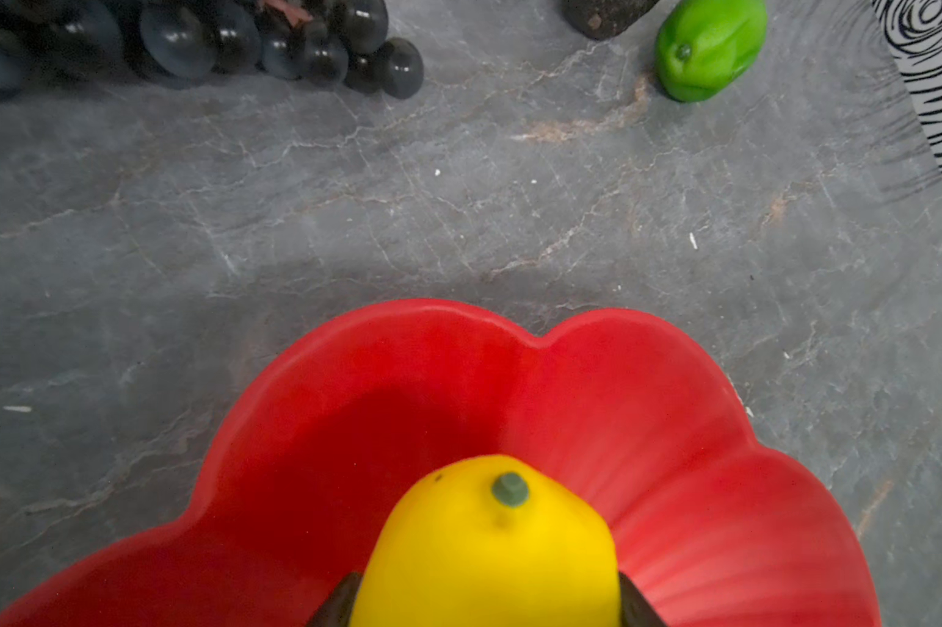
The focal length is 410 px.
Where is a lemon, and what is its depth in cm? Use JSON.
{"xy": [493, 541], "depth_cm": 7.2}
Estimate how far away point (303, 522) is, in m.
0.108
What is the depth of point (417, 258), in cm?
16.3
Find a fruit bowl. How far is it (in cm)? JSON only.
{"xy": [707, 422], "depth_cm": 14.1}
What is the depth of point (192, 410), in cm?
12.5
